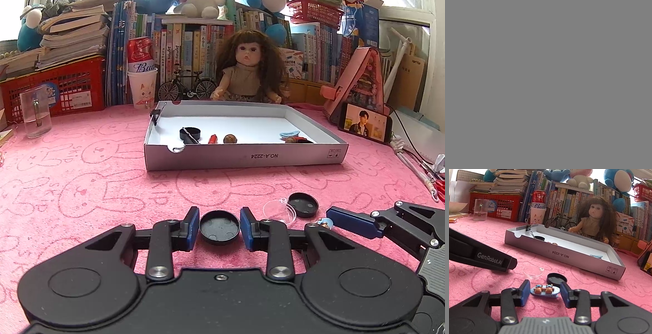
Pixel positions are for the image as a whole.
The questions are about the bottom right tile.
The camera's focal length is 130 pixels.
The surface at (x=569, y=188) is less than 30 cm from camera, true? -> No
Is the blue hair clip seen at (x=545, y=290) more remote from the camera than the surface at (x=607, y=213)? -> No
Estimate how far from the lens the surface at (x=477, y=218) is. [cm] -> It's roughly 51 cm from the lens.
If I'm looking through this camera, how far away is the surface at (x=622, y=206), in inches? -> The camera is 22 in from the surface at (x=622, y=206).
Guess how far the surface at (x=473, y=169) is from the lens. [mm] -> Close to 611 mm.
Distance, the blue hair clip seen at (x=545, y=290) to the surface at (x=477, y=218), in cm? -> Just about 53 cm.
